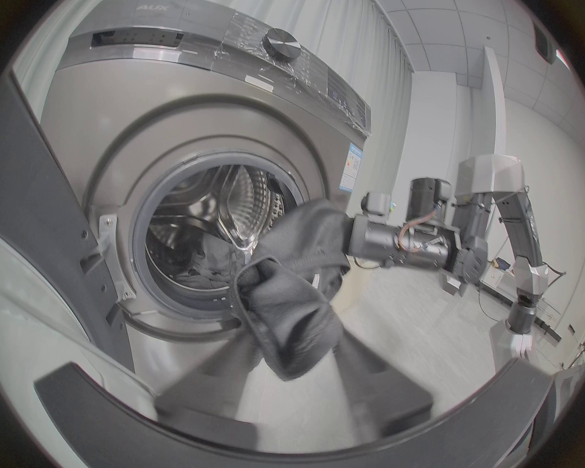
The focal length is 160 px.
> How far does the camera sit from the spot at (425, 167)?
roughly 69.3 in
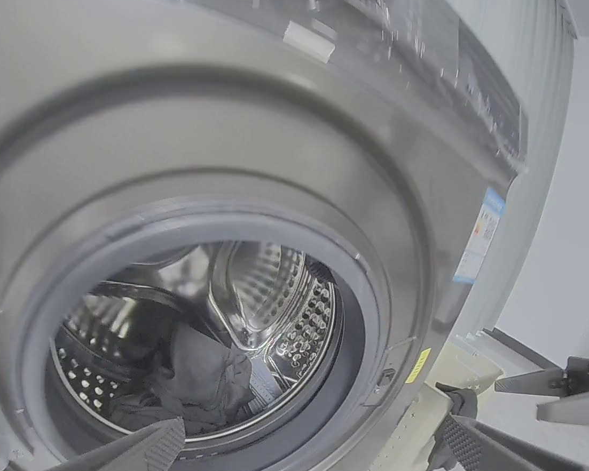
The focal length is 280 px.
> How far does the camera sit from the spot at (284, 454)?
roughly 10.7 in
